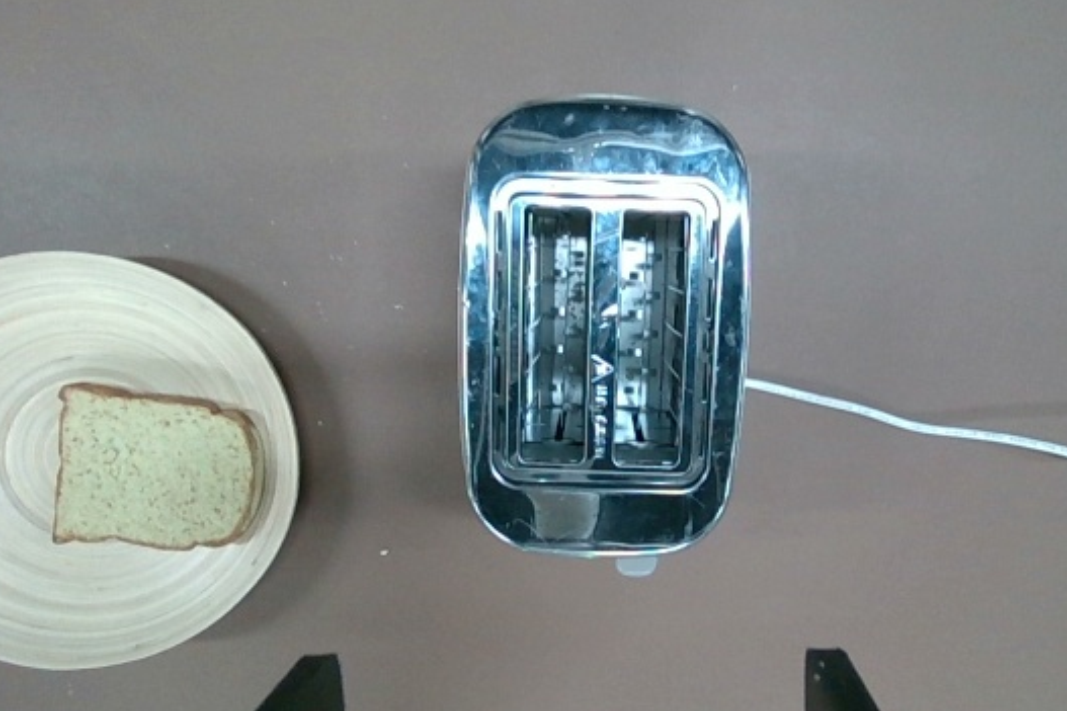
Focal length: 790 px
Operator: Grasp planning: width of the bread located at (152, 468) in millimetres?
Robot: roughly 153 millimetres
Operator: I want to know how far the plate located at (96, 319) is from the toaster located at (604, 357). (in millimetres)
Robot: roughly 400 millimetres
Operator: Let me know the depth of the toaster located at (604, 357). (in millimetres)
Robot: roughly 422 millimetres
